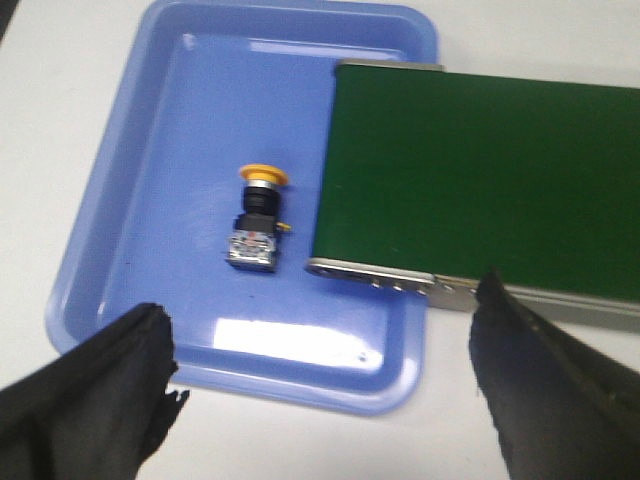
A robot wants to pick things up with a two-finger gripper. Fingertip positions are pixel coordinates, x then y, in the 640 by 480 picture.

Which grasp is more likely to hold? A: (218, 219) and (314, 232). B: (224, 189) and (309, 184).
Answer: B

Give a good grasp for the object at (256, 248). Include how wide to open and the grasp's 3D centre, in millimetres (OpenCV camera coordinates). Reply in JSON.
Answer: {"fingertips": [[248, 280], [290, 176]], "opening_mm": 90, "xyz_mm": [-39, 6, 380]}

